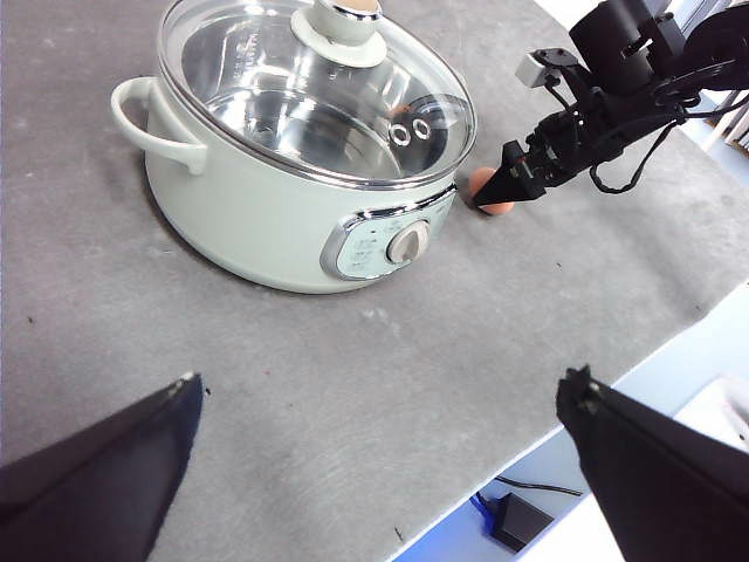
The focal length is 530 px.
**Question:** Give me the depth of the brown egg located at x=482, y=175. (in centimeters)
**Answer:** 58.2 cm

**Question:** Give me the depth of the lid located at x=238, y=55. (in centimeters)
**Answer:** 43.7 cm

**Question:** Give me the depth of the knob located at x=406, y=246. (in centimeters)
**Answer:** 39.7 cm

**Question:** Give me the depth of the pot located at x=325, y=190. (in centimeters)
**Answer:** 33.2 cm

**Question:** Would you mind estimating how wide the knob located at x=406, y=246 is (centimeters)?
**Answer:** 3.8 cm

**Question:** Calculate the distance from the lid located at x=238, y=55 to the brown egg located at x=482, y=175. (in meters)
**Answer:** 0.279 m

